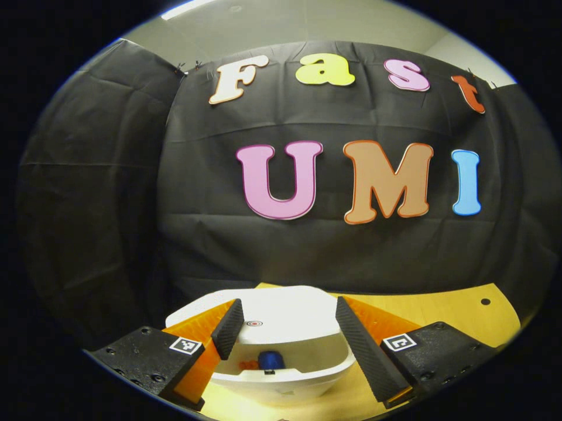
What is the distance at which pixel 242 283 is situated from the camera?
0.768 metres

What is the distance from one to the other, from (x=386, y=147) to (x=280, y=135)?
36.7 centimetres

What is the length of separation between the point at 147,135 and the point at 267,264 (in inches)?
31.55

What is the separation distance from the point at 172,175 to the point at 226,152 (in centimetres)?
27.8

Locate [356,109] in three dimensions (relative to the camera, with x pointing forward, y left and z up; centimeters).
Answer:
(51.9, -25.8, 40.6)

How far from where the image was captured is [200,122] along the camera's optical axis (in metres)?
0.681

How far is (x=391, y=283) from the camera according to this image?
0.607 m

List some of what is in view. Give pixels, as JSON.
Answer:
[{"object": "white plastic bin lid", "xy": [277, 316]}, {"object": "blue pop can", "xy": [269, 360]}]

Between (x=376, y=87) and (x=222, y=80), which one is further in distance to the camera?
(x=222, y=80)

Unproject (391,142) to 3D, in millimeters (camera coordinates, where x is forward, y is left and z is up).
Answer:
(501, -369, 260)

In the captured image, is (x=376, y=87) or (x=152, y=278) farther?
(x=152, y=278)

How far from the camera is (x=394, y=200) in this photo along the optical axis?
21.21 inches

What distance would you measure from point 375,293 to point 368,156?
62.0cm

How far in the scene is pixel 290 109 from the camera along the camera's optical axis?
1.905ft

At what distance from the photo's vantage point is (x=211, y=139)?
26.87 inches

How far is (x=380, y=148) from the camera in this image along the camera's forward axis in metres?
0.504

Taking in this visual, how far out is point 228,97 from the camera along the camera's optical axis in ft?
2.077
